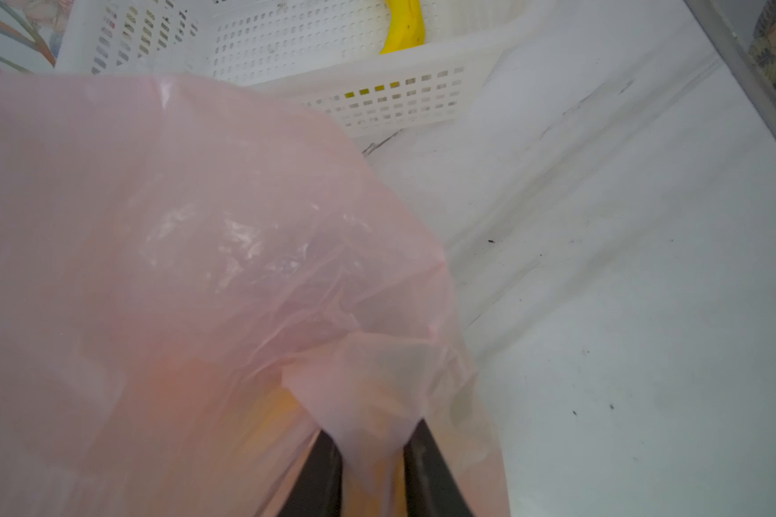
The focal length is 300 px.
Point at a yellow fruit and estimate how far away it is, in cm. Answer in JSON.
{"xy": [407, 31], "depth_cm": 25.4}
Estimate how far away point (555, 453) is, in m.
0.195
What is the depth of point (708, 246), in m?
0.207
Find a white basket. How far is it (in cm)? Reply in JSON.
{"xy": [299, 48], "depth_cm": 31.7}
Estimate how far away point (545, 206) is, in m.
0.234
